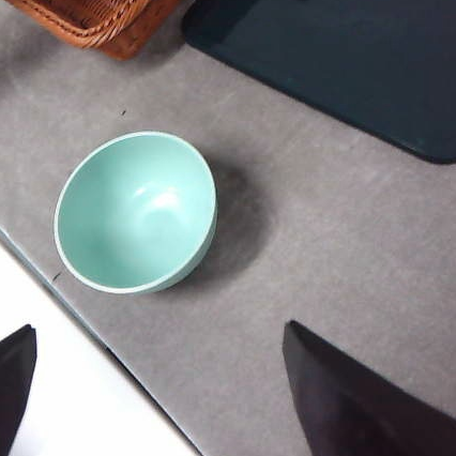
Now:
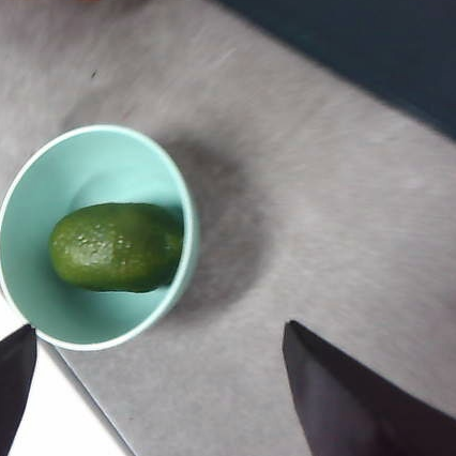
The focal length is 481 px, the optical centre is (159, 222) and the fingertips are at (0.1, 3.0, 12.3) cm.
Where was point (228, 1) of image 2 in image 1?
[228, 62]
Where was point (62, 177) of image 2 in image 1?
[106, 178]
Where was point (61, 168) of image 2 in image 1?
[106, 169]
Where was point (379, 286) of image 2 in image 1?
[348, 249]
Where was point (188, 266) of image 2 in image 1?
[208, 234]
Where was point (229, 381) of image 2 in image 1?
[237, 332]
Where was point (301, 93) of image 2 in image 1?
[286, 120]
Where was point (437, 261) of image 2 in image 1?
[389, 228]
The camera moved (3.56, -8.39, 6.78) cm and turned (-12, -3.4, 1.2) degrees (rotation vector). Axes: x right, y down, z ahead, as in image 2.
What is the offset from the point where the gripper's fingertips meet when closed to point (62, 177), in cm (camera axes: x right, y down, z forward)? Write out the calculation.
In image 1: (106, 178)
Lens distortion: small
With the camera's turn undone = (106, 178) rotated by (12, 3.4, -1.2) degrees = (131, 74)
Disparity in y = 74 − 177 = -103 px
Pixels from centre = 74 − 222 = -148 px
Depth = (focal length × move down − pixels from centre × move ahead) ÷ disparity = (481 × (-8.39) − (-148) × 6.78) ÷ (-103) = (-4035.59 − (-1003.44)) ÷ (-103) = -3032.15 ÷ (-103) = 29.4 cm
Right of the camera = (x − centre x) × depth ÷ focal length = (62 − 159) × 29.4 ÷ 481 = -5.9 cm
Down from the camera = (y − centre y) × depth ÷ focal length = (177 − 222) × 29.4 ÷ 481 = -2.8 cm
Offset = (right, down, depth) − fingertips = (-5.9, -2.8, 29.4) − (0.1, 3.0, 12.3) = (-6.0, -5.8, 17.1) cm
Between the fingers? no
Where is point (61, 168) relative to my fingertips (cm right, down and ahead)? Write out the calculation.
In image 1: (106, 169)
Lens distortion: small
With the camera's turn undone = (106, 169) rotated by (12, 3.4, -1.2) degrees = (131, 64)
Disparity in y = 64 − 168 = -104 px
Pixels from centre = 64 − 222 = -158 px
Depth = (focal length × move down − pixels from centre × move ahead) ÷ disparity = (481 × (-8.39) − (-158) × 6.78) ÷ (-104) = (-4035.59 − (-1071.24)) ÷ (-104) = -2964.35 ÷ (-104) = 28.5 cm
Right of the camera = (x − centre x) × depth ÷ focal length = (61 − 159) × 28.5 ÷ 481 = -5.8 cm
Down from the camera = (y − centre y) × depth ÷ focal length = (168 − 222) × 28.5 ÷ 481 = -3.2 cm
Offset = (right, down, depth) − fingertips = (-5.8, -3.2, 28.5) − (0.1, 3.0, 12.3) = (-5.9, -6.2, 16.2) cm
Between the fingers? no
